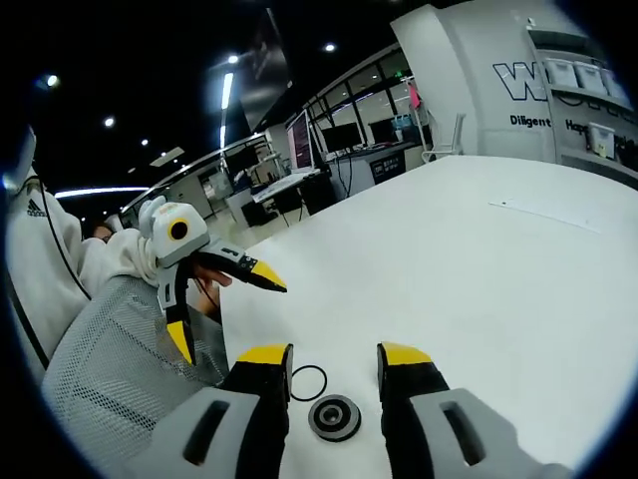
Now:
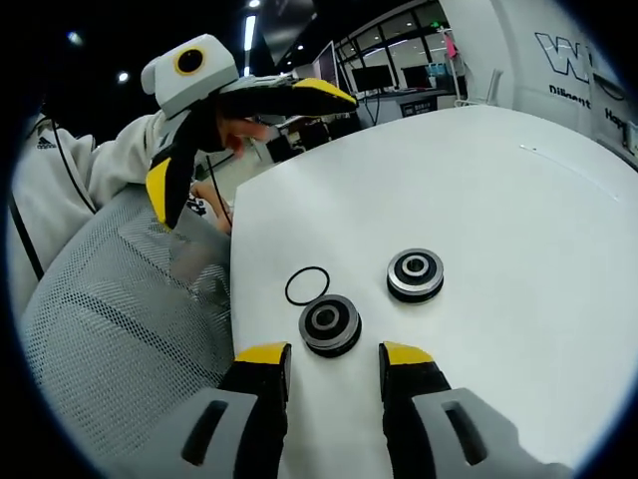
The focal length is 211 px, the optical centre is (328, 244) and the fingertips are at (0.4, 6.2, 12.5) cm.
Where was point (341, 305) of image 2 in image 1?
[343, 404]
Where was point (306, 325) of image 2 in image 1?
[315, 420]
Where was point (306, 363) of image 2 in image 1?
[316, 446]
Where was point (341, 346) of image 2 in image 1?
[346, 435]
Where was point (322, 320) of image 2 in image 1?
[328, 417]
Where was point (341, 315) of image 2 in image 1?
[344, 413]
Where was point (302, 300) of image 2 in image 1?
[305, 397]
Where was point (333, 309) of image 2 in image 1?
[337, 408]
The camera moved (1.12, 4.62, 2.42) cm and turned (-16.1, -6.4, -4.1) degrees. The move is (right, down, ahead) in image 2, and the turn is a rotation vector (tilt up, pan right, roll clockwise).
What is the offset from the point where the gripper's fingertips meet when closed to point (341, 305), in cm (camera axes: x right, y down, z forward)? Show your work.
In image 1: (343, 404)
Lens distortion: too large to triangulate
Depth ≈ 14.1 cm
Right of the camera = (x - centre x) * depth / focal length = (341 - 328) * 14.1 / 211 = 0.9 cm
Down from the camera = (y - centre y) * depth / focal length = (305 - 244) * 14.1 / 211 = 4.1 cm
Offset = (right, down, depth) - fingertips = (0.9, 4.1, 14.1) - (0.4, 6.2, 12.5) = (0.5, -2.1, 1.6) cm
Between the fingers? no
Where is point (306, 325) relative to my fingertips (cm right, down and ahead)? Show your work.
In image 1: (315, 420)
Lens distortion: too large to triangulate
Depth ≈ 13.7 cm
Right of the camera ≈ -1.5 cm
Down from the camera ≈ 5.5 cm
Offset = (right, down, depth) - fingertips = (-1.5, 5.5, 13.7) - (0.4, 6.2, 12.5) = (-1.9, -0.7, 1.2) cm
Between the fingers? maybe
